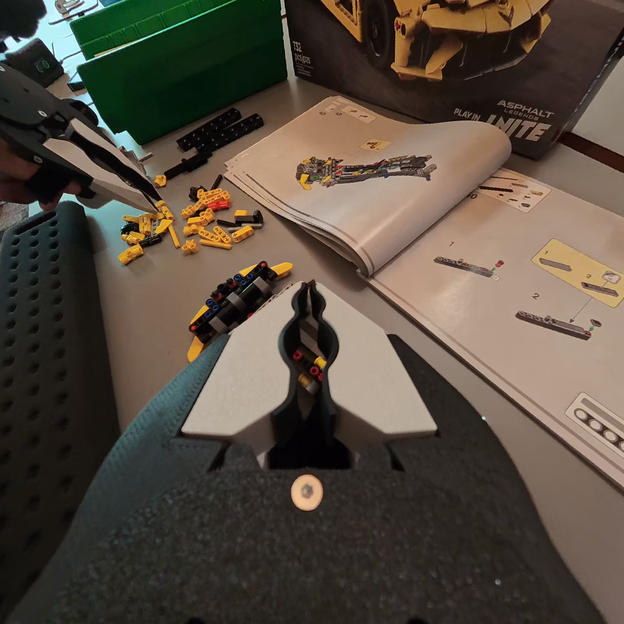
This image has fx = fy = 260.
1. Is the spot at pixel 104,22 or the spot at pixel 339,247 the nearer one?
A. the spot at pixel 339,247
B. the spot at pixel 104,22
A
2. Need depth of the spot at pixel 22,451 from the camera.
A. 9 centimeters
B. 5 centimeters
C. 39 centimeters
D. 19 centimeters
D
3. Find the distance between the spot at pixel 552,612 and the camera.
4 centimeters.
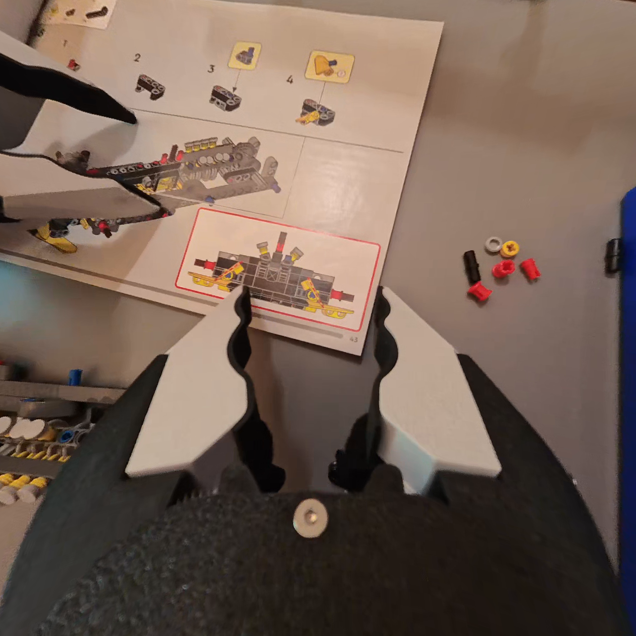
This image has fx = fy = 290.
4. Need depth of the spot at pixel 153,217 from the camera.
A. 17 centimeters
B. 6 centimeters
C. 10 centimeters
D. 28 centimeters
A
5. Find the distance between the spot at pixel 10,168 and the camera.
A. 6 centimeters
B. 3 centimeters
C. 12 centimeters
D. 1 centimeter
C
